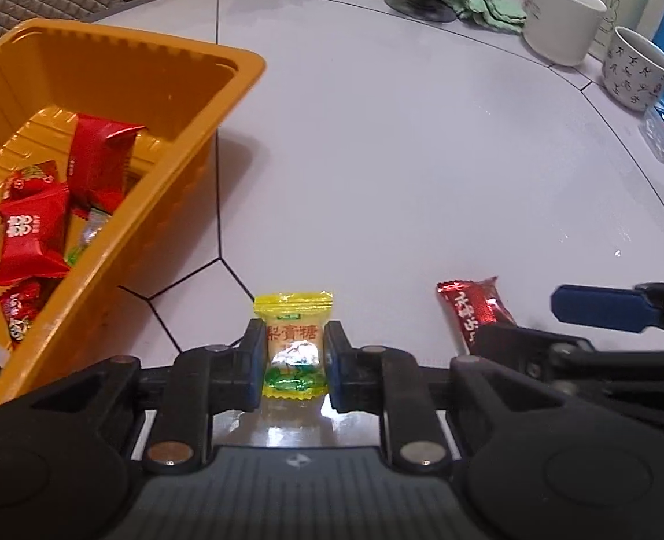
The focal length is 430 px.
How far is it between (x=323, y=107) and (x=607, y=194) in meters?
0.239

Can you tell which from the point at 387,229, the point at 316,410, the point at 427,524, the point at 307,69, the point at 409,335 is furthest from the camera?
the point at 307,69

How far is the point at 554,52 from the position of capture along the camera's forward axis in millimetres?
382

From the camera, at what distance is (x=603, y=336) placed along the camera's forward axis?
0.225 metres

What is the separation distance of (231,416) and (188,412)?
11.8 cm

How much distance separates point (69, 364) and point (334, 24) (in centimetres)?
37.5

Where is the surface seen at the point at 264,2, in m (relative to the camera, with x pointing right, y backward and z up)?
(-0.069, -0.394, 0.284)

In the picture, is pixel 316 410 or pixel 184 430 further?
pixel 316 410

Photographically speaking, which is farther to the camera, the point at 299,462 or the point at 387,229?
the point at 387,229

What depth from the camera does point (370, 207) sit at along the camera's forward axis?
25.6cm

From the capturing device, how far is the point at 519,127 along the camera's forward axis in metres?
0.321

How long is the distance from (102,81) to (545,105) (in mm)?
373

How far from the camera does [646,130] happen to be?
34.7 centimetres

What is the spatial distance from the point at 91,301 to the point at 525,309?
0.740 ft

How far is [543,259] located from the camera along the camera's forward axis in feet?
0.822

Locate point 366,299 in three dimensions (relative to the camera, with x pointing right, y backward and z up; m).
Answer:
(0.018, -0.223, -0.015)

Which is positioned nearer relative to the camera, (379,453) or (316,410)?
(379,453)

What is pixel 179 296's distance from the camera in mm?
210

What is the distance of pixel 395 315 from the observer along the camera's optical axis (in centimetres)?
22.0

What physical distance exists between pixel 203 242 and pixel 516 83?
32.4 cm

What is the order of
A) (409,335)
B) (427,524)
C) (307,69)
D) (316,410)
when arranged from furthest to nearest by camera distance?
1. (307,69)
2. (409,335)
3. (316,410)
4. (427,524)

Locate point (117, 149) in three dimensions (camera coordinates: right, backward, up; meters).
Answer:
(-0.118, -0.210, 0.065)

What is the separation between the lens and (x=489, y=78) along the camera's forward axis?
0.357 metres
